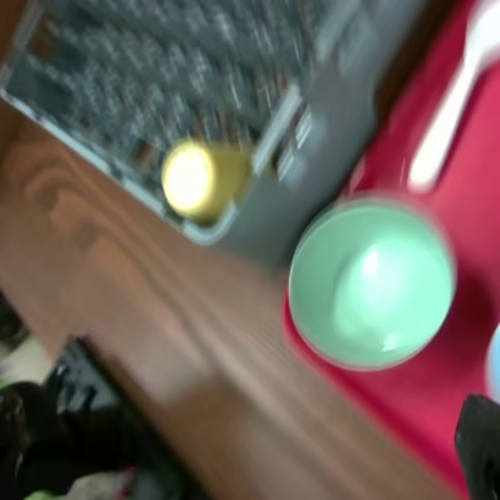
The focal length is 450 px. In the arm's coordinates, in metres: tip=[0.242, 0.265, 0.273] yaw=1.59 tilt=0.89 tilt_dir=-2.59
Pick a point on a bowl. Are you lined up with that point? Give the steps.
Bowl: at (372, 270)
Spot straight below the gripper: (445, 398)
Error right in the image: about -0.042 m
Error up in the image: about 0.098 m
Image right, in the arm's axes = (cos(yaw), sin(yaw)) = (cos(1.59), sin(1.59)) = (-0.019, 1.000)
Image up, in the arm's axes = (-sin(yaw), cos(yaw)) = (-1.000, -0.019)
Move = error right * image right + error up * image up = -0.042 * (-0.019, 1.000) + 0.098 * (-1.000, -0.019) = (-0.097, -0.044) m
New position = tip + move = (0.242, 0.265) + (-0.097, -0.044) = (0.145, 0.221) m
Length of the move = sqrt((-0.097)^2 + (-0.044)^2) = 0.107 m
Lined up (within 0.02 m)? 0.107 >= 0.02, so no
